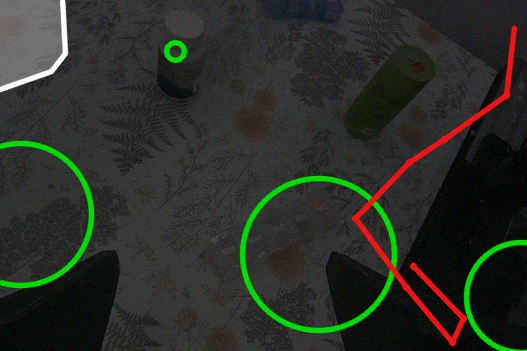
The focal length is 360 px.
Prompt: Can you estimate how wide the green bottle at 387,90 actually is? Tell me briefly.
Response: Best guess: 47 millimetres.

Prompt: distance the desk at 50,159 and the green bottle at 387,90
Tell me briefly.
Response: 360 millimetres

